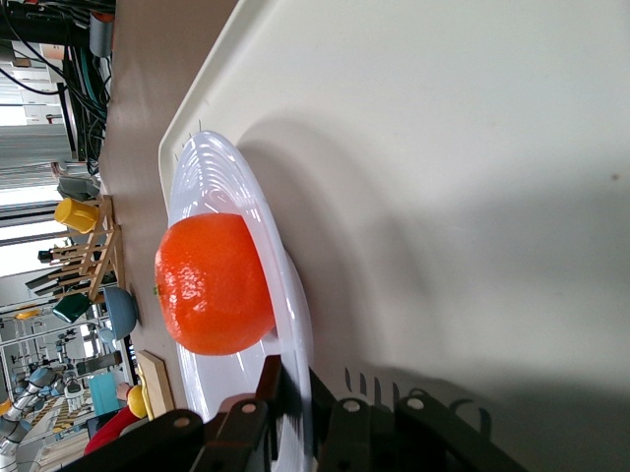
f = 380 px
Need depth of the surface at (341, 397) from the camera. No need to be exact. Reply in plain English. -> The camera is 188 mm from the surface at (341, 397).
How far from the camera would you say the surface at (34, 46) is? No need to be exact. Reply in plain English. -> Its depth is about 689 mm.
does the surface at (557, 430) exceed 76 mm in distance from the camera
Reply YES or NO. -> YES
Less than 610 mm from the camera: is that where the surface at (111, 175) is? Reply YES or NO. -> NO
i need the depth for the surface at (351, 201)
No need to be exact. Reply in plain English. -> Around 155 mm.
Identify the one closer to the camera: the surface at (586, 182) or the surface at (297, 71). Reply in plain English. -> That would be the surface at (586, 182).
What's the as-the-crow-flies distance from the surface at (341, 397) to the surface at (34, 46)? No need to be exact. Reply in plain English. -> Roughly 843 mm in a straight line.
